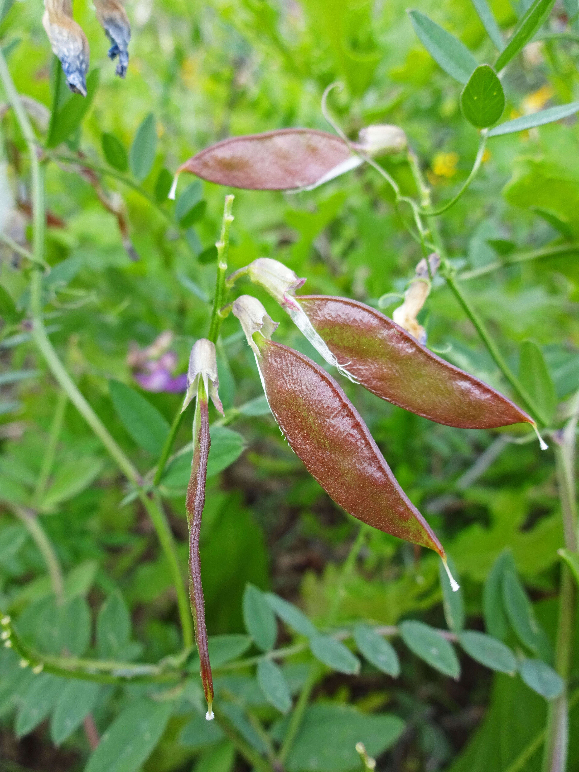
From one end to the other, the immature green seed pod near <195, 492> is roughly 1.8 inches.
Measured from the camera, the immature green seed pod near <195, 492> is 3.7 inches away.
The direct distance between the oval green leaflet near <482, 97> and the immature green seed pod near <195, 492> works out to 2.7 inches.
